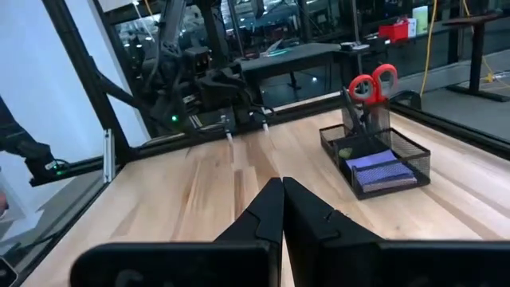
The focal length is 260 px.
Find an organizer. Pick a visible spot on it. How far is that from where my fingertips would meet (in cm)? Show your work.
Where the fingertips would meet: pixel (283, 187), depth ≈ 10.9 cm
Organizer: pixel (399, 171), depth ≈ 35.7 cm
Forward = object depth - fingertip depth = 35.7 - 10.9 = 24.8 cm
Right of the fingertips ≈ 18.6 cm
Down from the fingertips ≈ 2.0 cm
Distance = √(forward² + right² + down²) = √(24.8² + 18.6² + 2.0²) = 31.1 cm
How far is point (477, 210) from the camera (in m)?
0.30
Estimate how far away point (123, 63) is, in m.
2.71
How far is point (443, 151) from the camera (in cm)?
42.7
